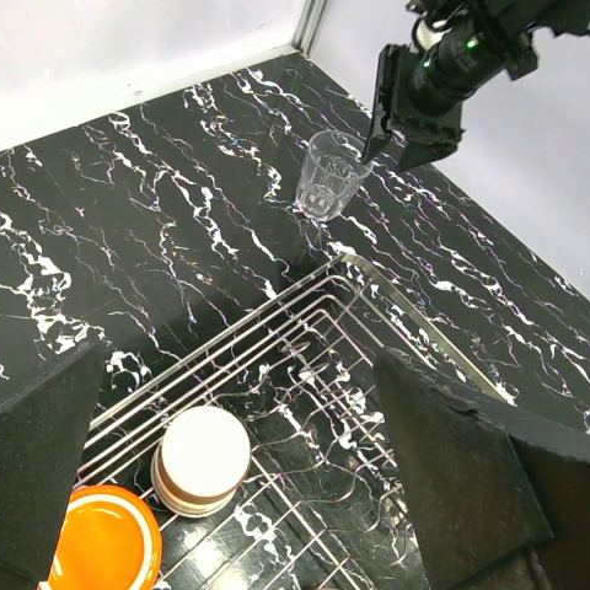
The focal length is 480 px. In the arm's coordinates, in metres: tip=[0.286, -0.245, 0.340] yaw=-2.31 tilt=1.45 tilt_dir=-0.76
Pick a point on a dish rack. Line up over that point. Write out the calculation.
Dish rack: pixel (317, 516)
Going straight down, the gripper lands at: (163, 521)
Gap right in the image ≈ 0.143 m
Gap up in the image ≈ 0.010 m
Image right, in the arm's axes = (cos(yaw), sin(yaw)) = (cos(-2.31), sin(-2.31)) = (-0.674, -0.739)
Image up, in the arm's axes = (-sin(yaw), cos(yaw)) = (0.739, -0.674)
Move = gap right · image right + gap up · image up = 0.143 · (-0.674, -0.739) + 0.010 · (0.739, -0.674) = (-0.089, -0.112) m
Target = tip + move = (0.286, -0.245) + (-0.089, -0.112) = (0.197, -0.357) m
Length of the move = √((-0.089)² + (-0.112)²) = 0.143 m
Already lined up (within 0.02 m)? 0.143 ≥ 0.02, so no
